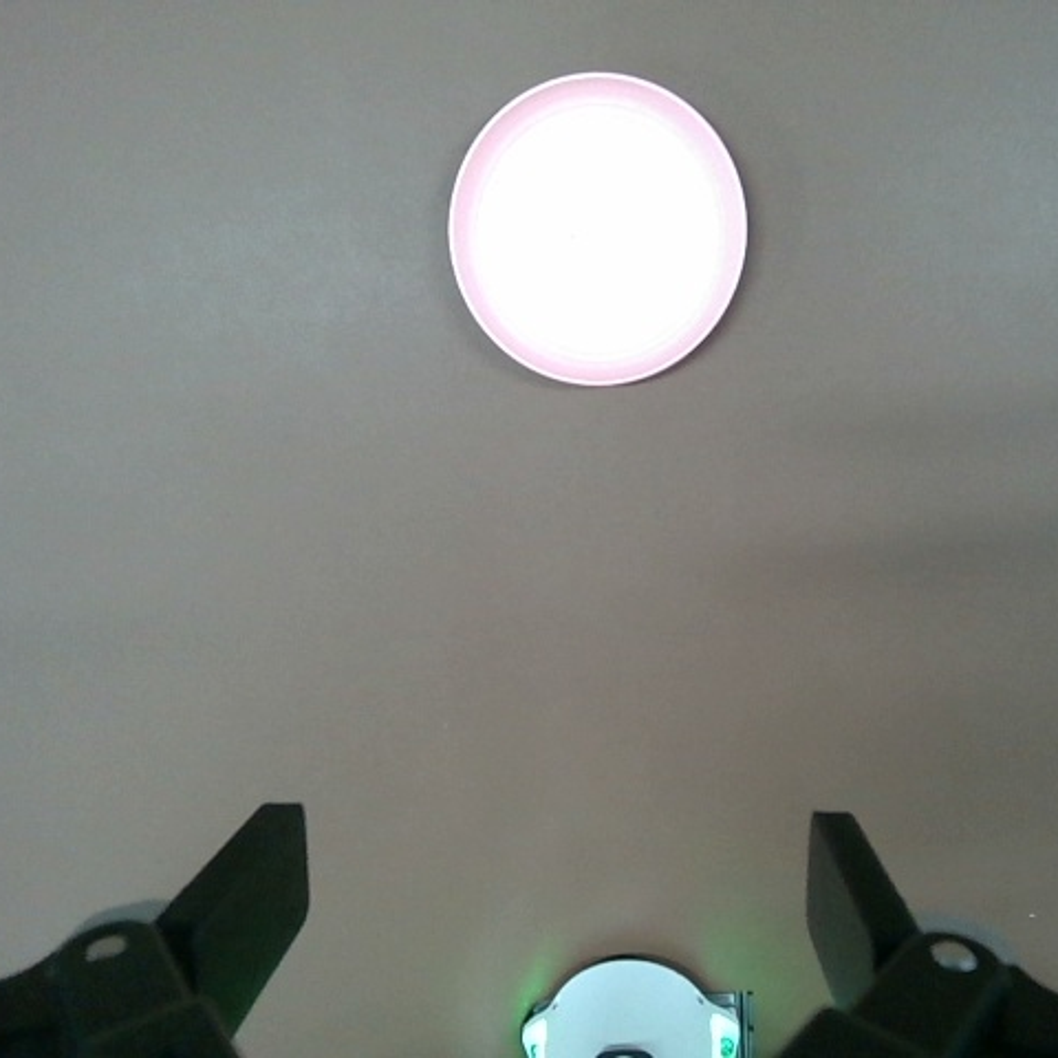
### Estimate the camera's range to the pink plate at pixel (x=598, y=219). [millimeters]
574 millimeters.

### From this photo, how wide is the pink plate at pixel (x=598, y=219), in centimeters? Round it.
Probably around 20 centimeters.

